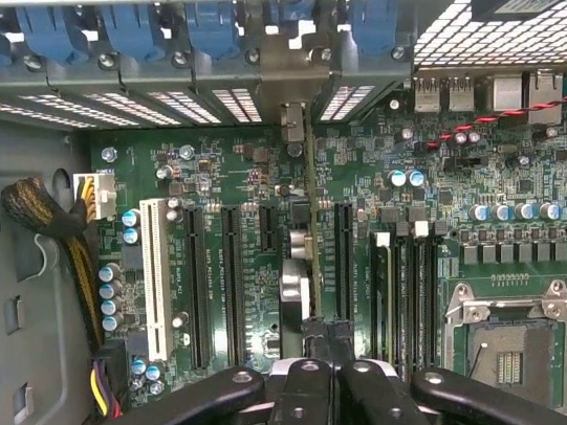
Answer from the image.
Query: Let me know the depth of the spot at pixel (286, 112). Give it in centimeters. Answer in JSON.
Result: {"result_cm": 16}
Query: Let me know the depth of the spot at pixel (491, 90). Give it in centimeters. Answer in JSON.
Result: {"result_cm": 20}
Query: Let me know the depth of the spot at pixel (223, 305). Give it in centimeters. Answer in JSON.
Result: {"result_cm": 23}
